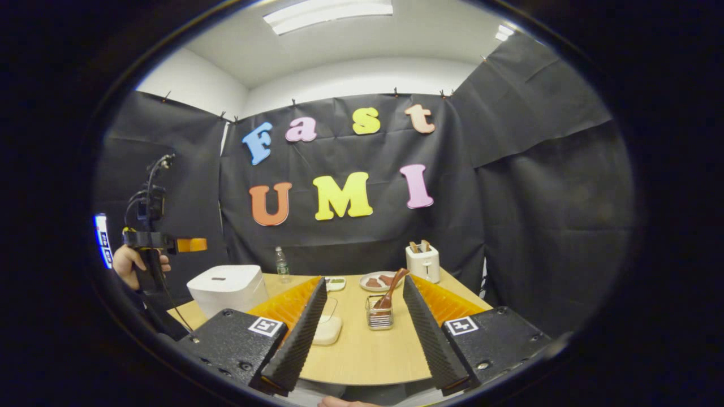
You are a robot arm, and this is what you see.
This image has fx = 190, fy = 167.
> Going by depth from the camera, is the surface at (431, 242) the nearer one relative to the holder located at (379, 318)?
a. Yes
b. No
b.
